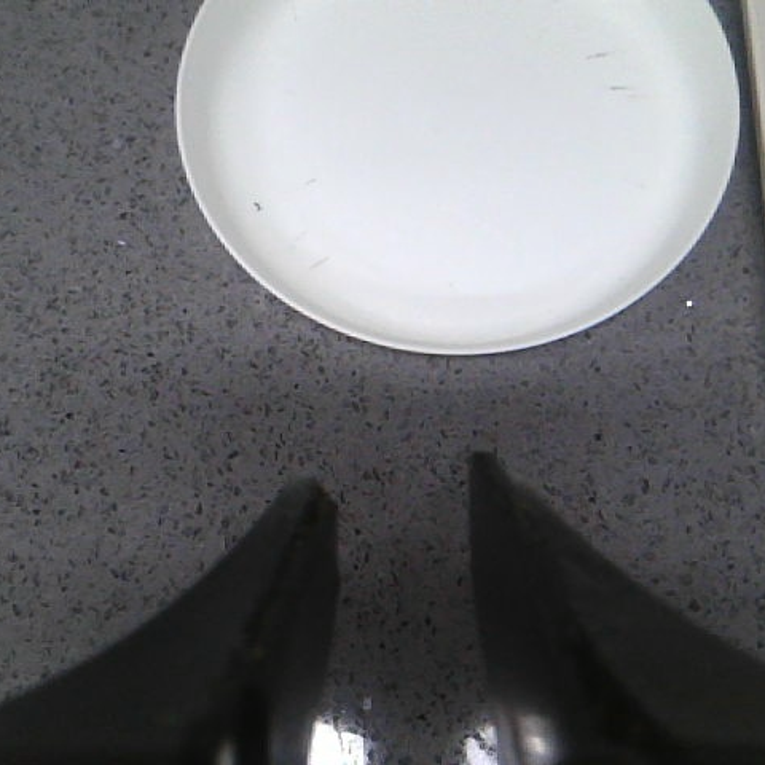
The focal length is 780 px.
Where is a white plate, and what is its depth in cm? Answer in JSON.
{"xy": [450, 176], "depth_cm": 26.9}
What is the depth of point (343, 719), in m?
0.219
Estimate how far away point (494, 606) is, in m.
0.111
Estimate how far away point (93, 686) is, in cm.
6.8
